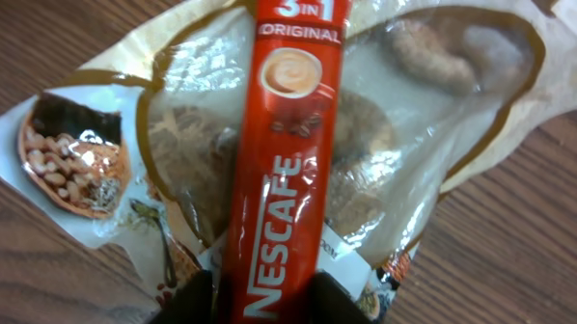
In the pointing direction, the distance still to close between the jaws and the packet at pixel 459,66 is 4 cm.
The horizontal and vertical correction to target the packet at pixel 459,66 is 7 cm right and 6 cm up.
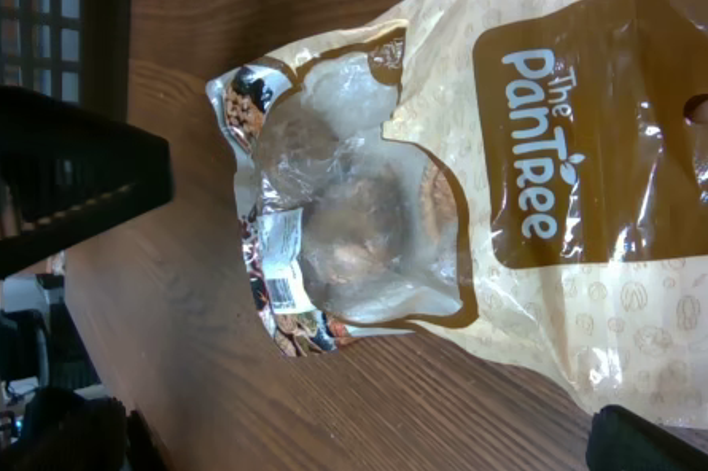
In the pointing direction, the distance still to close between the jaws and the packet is 7 cm.
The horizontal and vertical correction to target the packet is 4 cm right and 3 cm up.
